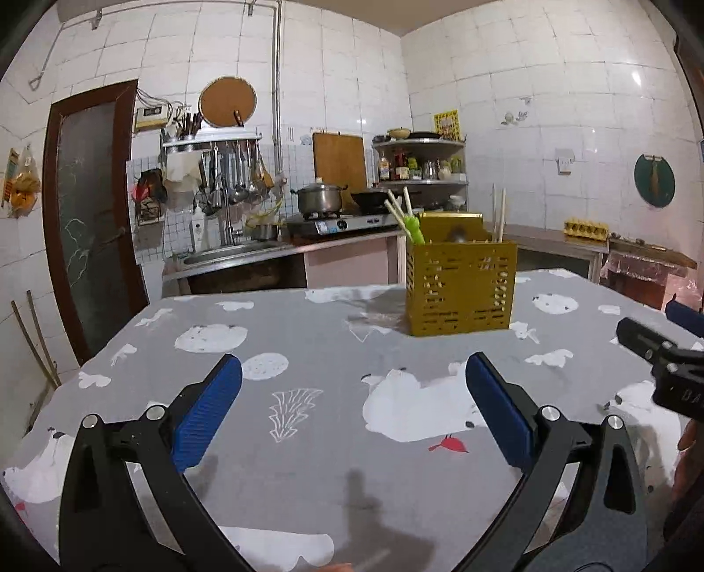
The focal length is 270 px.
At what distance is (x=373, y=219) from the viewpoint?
1.47 m

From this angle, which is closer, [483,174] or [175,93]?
[175,93]

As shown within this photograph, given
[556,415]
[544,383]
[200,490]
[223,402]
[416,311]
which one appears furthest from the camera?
[416,311]

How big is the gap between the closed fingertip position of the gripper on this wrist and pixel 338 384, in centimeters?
16.0

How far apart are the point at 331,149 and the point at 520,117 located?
4.656 feet

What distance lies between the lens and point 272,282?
3.950 feet

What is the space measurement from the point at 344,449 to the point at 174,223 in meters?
1.53

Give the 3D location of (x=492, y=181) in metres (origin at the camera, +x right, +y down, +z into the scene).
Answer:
(1.064, -0.756, 1.776)

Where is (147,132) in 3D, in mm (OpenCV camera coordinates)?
(-1146, -830, 1023)

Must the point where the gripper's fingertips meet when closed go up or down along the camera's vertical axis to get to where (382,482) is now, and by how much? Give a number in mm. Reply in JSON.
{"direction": "down", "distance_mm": 107}

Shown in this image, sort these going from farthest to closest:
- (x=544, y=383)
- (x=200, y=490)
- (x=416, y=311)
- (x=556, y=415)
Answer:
(x=416, y=311), (x=544, y=383), (x=200, y=490), (x=556, y=415)

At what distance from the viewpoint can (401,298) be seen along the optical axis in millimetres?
485

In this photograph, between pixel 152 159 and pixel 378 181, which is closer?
pixel 152 159

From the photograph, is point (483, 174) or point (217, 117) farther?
point (483, 174)

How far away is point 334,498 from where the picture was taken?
0.460ft

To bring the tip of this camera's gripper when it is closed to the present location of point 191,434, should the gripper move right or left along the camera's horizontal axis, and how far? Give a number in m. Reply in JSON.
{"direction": "left", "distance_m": 0.049}

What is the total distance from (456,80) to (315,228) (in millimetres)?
1813

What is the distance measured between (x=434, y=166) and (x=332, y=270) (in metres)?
1.24

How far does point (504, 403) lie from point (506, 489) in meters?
0.13

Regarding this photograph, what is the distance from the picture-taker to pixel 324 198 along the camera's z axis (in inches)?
54.65

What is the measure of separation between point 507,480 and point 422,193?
234.4 cm

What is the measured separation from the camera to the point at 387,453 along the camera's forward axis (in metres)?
0.18

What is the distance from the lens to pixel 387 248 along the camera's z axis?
154.5 centimetres

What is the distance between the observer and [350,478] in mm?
157

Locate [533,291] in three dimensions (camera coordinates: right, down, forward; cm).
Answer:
(37.3, 2.2, 46.9)

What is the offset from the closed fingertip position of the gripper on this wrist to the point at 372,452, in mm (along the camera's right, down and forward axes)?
(16, 99, 50)

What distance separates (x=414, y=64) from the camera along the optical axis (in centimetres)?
193.4
